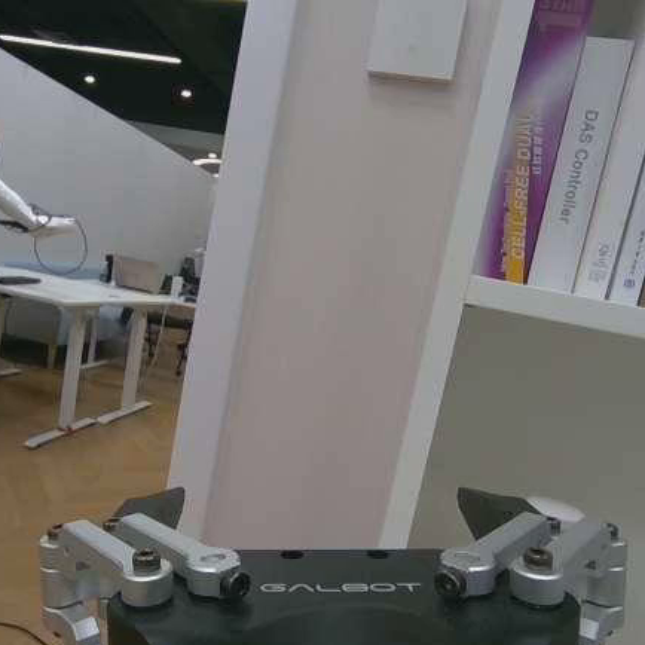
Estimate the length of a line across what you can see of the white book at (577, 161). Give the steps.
Actual size ≈ 3.0 cm
Edge pixels: (557, 157), (602, 168)
Size in pixels = √((602 − 557)² + (168 − 157)²) = 46 px
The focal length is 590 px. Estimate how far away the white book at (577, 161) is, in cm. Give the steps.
Depth = focal length × actual size ÷ size in pixels = 590 × 3.0 ÷ 46 = 38.5 cm
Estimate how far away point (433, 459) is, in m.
0.615
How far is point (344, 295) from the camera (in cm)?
62.7
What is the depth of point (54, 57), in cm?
604.2
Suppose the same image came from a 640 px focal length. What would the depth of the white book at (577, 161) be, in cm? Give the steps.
Depth = focal length × actual size ÷ size in pixels = 640 × 3.0 ÷ 46 = 41.7 cm
